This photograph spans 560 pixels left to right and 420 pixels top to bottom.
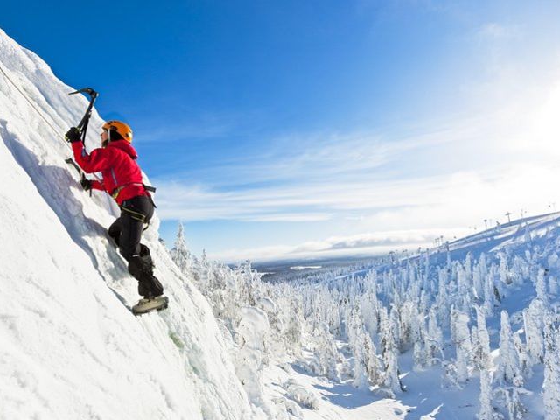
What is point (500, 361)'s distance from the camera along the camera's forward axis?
217 ft

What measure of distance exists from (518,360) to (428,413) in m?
21.2

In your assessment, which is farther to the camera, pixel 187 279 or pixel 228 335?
pixel 228 335

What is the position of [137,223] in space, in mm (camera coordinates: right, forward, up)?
(-2339, 5934, -225)

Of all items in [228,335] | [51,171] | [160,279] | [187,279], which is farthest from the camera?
[228,335]

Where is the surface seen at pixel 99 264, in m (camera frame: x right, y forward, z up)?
(-2.78, 5.55, -0.84)

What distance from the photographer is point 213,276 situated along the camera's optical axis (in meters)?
56.8

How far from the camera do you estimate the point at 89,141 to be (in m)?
8.48

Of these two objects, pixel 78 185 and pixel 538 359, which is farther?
pixel 538 359

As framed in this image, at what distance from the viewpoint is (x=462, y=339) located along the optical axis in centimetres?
7484

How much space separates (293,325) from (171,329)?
230ft

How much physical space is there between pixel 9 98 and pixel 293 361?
65795 mm

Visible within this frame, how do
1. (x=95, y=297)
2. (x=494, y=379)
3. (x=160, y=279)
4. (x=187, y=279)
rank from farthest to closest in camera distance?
(x=494, y=379) → (x=187, y=279) → (x=160, y=279) → (x=95, y=297)

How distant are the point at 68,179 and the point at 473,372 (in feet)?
274

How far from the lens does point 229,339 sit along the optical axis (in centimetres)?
2248

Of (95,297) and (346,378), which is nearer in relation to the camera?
(95,297)

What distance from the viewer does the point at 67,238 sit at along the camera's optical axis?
15.2ft

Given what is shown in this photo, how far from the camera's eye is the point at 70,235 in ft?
17.4

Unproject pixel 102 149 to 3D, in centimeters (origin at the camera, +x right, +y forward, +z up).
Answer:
(-289, 588, 99)

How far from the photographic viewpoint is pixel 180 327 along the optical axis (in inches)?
267

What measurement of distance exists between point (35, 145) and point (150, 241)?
3.37 metres

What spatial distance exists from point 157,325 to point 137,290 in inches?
27.3

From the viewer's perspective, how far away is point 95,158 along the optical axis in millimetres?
5808
